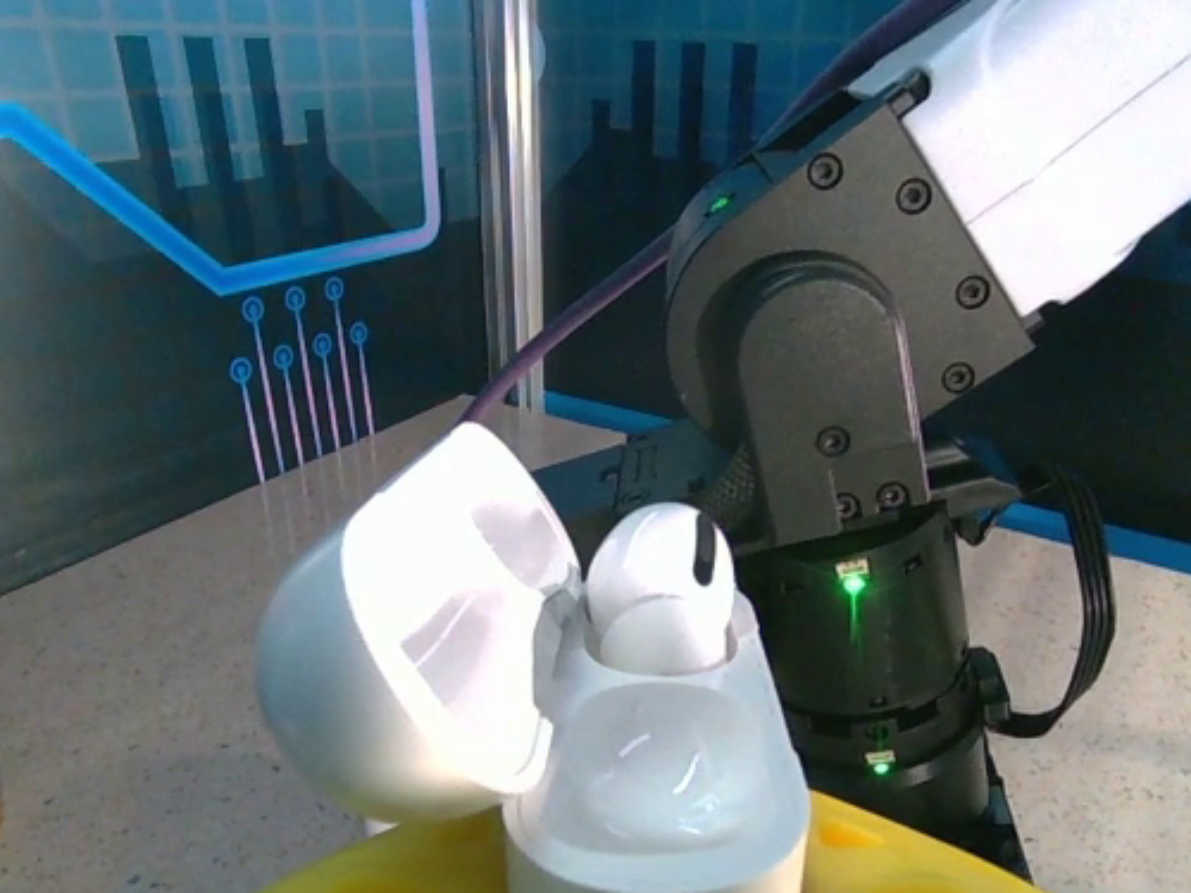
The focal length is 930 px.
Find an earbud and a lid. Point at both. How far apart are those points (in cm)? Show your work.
Earbud: at (658, 575), depth: about 8.7 cm
Lid: at (415, 687), depth: about 5.3 cm
Offset across the image: about 1.5 cm
Depth offset = 8.7 - 5.3 = 3.4 cm
Distance = sqrt(offset across the image^2 + depth offset^2) = sqrt(1.5^2 + 3.4^2) = 3.7 cm
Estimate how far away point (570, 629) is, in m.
0.089
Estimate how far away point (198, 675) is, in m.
0.475
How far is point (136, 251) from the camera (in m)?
0.563
